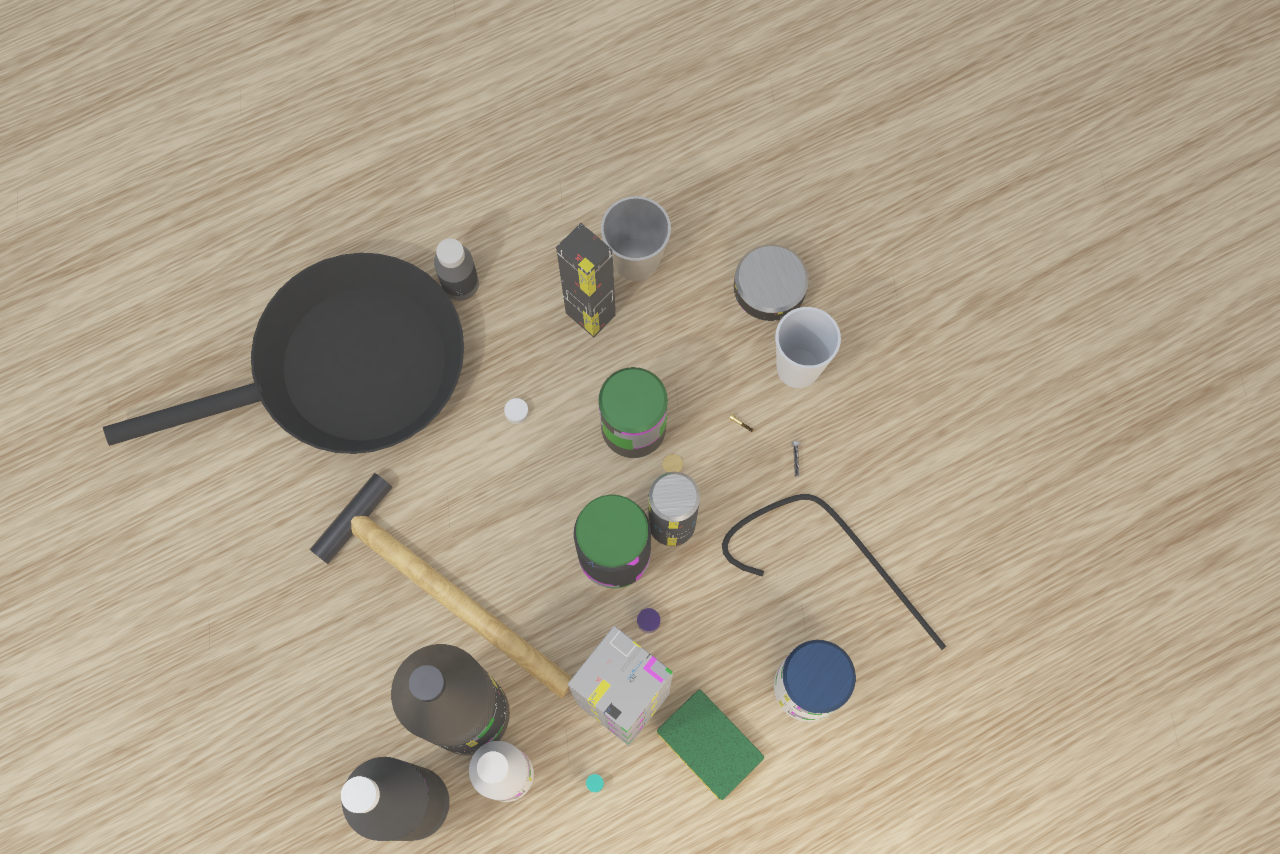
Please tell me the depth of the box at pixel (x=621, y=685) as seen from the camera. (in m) 1.31
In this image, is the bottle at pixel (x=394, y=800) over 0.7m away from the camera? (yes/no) Yes
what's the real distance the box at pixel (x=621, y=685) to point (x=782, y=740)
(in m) 0.28
